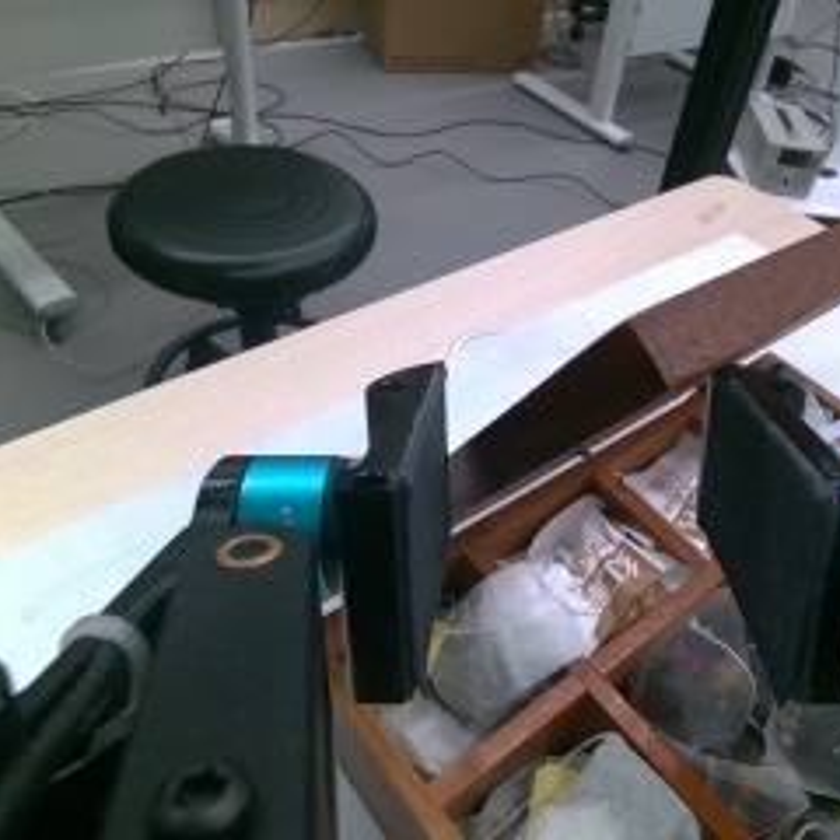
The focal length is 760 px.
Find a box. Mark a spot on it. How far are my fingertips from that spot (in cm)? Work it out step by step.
Where the fingertips would meet: pixel (576, 470), depth ~ 11.4 cm
Box: pixel (432, 36), depth ~ 224.0 cm
Forward = object depth - fingertip depth = 224.0 - 11.4 = 212.6 cm
Right of the fingertips ~ -24.5 cm
Down from the fingertips ~ -114.3 cm
Total distance = sqrt(forward**2 + right**2 + down**2) = sqrt(212.6**2 + (-24.5)**2 + (-114.3)**2) = 242.6 cm
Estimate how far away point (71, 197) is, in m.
1.61
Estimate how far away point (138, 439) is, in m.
0.36
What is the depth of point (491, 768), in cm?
21.1
